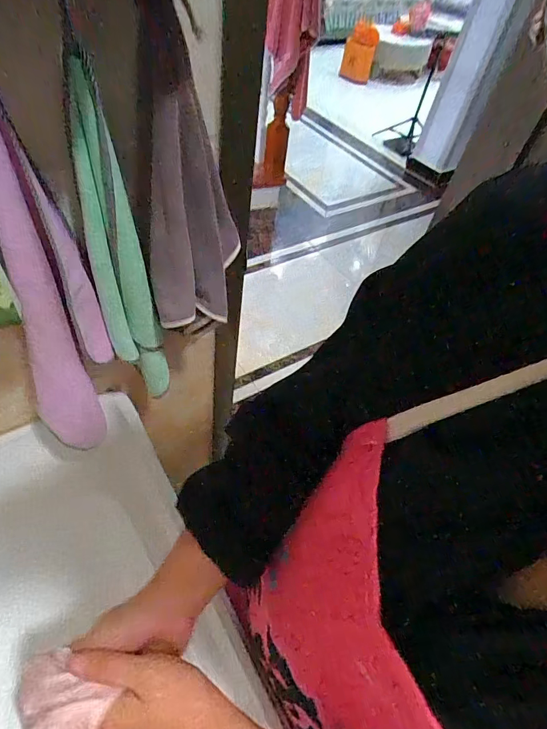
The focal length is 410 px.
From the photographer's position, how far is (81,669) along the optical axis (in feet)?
1.009

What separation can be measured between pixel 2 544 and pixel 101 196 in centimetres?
48.2

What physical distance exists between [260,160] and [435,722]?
1.769 feet

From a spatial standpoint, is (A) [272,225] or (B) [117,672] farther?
(A) [272,225]

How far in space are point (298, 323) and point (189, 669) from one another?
551 mm

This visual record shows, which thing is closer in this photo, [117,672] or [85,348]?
[117,672]

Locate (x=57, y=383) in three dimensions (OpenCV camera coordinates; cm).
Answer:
(-24.5, 2.1, 44.9)

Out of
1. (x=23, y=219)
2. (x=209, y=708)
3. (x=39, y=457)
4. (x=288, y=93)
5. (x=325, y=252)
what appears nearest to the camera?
(x=209, y=708)

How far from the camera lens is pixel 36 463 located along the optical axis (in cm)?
57.5

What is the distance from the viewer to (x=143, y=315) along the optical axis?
49.8 cm

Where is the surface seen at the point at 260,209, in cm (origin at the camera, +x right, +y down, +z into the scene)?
(-2.1, -22.3, 58.8)

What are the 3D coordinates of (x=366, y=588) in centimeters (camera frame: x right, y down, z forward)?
(4.5, 11.0, 20.5)

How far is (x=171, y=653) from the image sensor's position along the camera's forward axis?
0.335 meters

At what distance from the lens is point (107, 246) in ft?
1.416

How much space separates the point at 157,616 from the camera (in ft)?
1.163

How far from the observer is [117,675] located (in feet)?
1.008

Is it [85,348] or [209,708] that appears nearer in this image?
[209,708]

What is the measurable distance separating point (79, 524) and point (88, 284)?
36.1 centimetres

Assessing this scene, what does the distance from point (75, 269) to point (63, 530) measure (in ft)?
1.258

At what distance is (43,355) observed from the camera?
16.43 inches

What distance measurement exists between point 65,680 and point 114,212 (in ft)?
1.359

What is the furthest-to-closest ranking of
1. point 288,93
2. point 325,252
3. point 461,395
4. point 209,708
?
point 325,252 → point 288,93 → point 209,708 → point 461,395

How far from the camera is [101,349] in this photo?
1.567 ft
